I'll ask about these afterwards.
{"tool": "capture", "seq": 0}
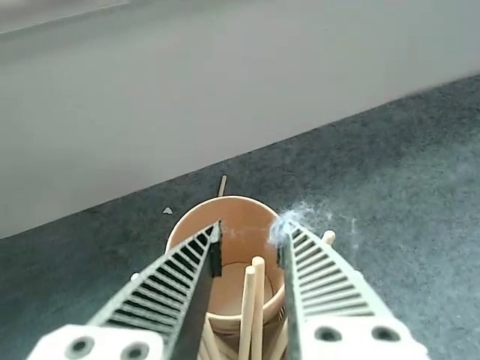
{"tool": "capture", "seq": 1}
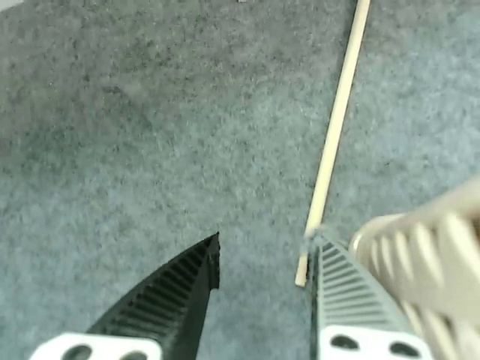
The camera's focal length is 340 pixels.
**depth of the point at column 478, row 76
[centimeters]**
14.3 cm.

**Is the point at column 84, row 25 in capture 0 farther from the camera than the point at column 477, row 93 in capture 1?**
Yes.

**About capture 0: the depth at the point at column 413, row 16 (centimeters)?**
41.5 cm.

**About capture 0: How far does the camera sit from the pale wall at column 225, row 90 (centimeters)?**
38.8 cm.

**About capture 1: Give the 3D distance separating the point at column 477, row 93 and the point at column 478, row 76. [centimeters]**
0.8 cm.

